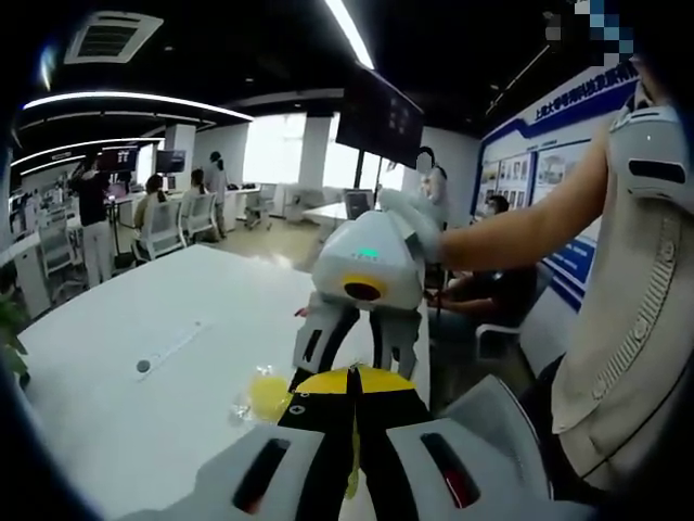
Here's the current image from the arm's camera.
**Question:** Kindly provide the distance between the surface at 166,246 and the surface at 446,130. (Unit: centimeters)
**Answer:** 504.5 cm.

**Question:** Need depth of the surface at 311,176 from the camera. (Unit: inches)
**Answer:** 190.2 in.

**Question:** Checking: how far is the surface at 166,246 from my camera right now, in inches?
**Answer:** 79.8 in.

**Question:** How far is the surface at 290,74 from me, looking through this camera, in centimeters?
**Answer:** 280.8 cm.

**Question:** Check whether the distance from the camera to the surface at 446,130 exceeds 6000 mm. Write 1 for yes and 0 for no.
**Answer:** 0

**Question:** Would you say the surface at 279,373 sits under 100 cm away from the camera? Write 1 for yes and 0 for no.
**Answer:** 1

